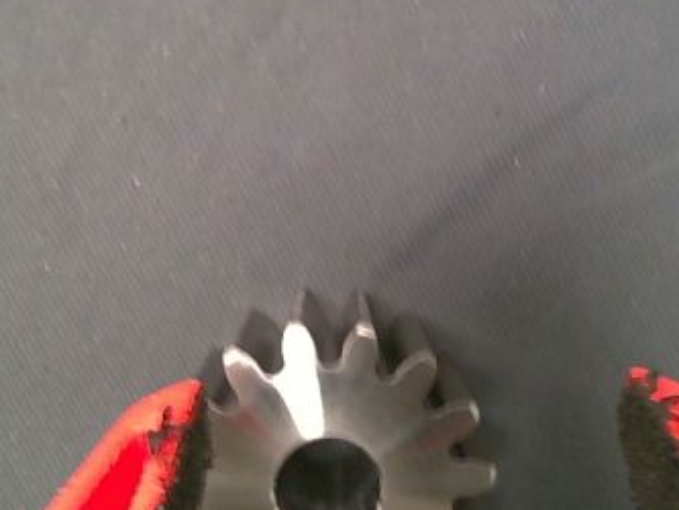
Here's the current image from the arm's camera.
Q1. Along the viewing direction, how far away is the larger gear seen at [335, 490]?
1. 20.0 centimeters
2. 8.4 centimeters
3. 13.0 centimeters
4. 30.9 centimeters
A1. 3

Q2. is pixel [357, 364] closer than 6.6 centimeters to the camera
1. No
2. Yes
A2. 1

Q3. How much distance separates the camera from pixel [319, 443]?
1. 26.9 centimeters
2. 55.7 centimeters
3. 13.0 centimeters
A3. 3

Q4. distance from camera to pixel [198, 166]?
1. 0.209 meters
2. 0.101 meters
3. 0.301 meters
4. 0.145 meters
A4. 4

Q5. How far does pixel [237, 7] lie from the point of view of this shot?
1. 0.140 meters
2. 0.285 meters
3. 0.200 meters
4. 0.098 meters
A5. 1

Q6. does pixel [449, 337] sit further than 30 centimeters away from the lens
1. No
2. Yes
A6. 1

